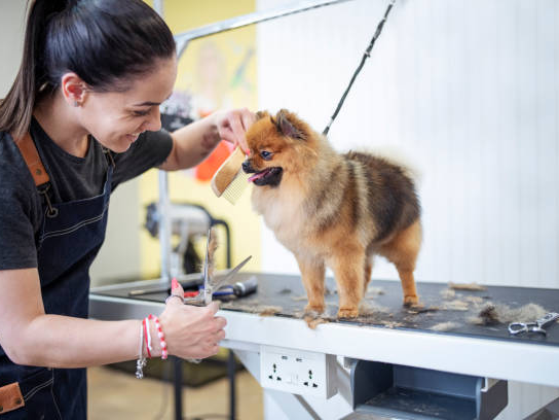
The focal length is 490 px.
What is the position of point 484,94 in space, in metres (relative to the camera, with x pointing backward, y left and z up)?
(-1.67, -0.69, 0.39)

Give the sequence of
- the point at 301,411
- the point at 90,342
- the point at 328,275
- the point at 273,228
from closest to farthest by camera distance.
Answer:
the point at 90,342 → the point at 273,228 → the point at 301,411 → the point at 328,275

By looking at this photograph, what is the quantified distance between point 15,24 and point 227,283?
236 centimetres

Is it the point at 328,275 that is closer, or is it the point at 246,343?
the point at 246,343

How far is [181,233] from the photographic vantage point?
9.82ft

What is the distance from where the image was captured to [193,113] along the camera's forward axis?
168 centimetres

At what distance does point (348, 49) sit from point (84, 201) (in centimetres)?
110

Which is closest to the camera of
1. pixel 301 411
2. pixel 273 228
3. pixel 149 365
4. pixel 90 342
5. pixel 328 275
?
pixel 90 342

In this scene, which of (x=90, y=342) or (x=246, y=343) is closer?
(x=90, y=342)

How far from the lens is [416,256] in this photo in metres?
1.11

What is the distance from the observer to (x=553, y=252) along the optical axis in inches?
61.8

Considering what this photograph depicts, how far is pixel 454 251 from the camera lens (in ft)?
5.52

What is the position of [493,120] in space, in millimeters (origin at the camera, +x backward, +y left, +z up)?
(-1652, -713, 296)

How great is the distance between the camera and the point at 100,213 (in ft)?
3.50

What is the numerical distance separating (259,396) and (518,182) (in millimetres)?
2046

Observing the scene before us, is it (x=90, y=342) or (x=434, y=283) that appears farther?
(x=434, y=283)

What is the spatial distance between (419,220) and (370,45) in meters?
0.40

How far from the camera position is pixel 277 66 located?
6.82 feet

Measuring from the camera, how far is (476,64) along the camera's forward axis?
167 cm

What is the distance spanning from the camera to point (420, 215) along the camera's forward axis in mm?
1122

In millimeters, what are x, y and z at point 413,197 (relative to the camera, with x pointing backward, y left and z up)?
(-1102, -298, 29)

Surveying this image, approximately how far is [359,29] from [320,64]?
19cm

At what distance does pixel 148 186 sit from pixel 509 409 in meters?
2.95
